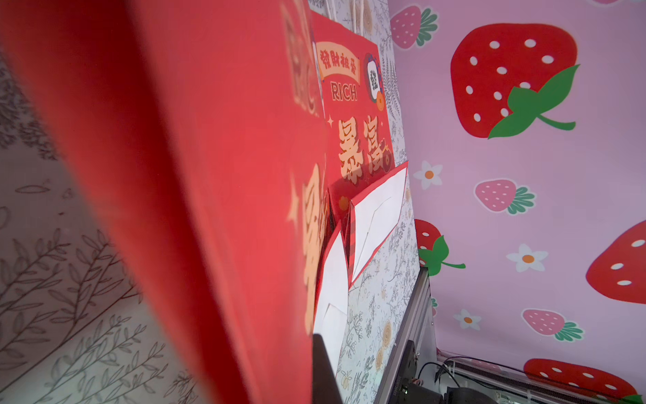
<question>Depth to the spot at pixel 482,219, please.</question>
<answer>~19.4 in.</answer>
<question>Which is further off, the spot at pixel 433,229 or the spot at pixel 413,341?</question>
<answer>The spot at pixel 433,229.</answer>
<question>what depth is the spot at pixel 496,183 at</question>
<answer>~18.1 in.</answer>
